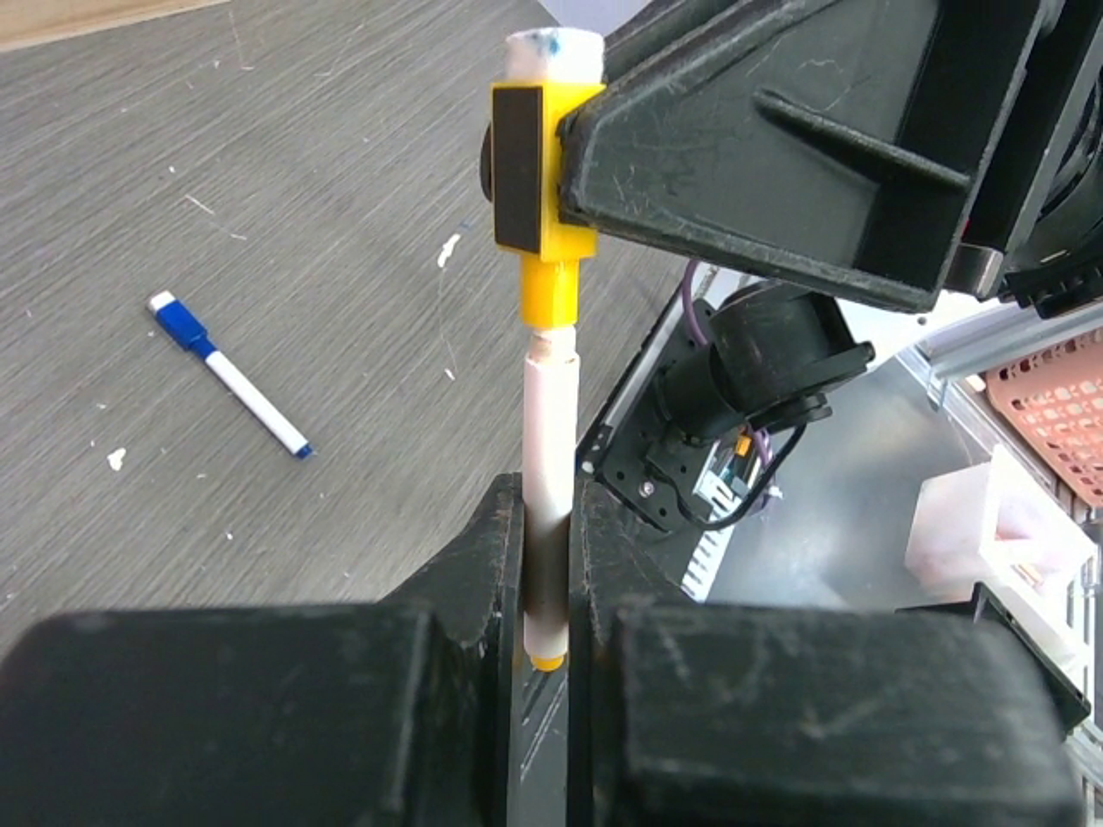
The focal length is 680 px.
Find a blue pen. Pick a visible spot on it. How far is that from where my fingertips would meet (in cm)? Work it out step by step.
Where the fingertips would meet: at (541, 493), depth ≈ 14.9 cm
Blue pen: at (181, 326), depth ≈ 34.2 cm
Ahead = object depth − fingertip depth = 34.2 − 14.9 = 19.3 cm
Right of the fingertips ≈ -18.7 cm
Down from the fingertips ≈ -6.3 cm
Distance = √(ahead² + right² + down²) = √(19.3² + (-18.7)² + (-6.3)²) = 27.6 cm
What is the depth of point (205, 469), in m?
0.337
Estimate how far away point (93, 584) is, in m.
0.298
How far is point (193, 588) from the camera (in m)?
0.317
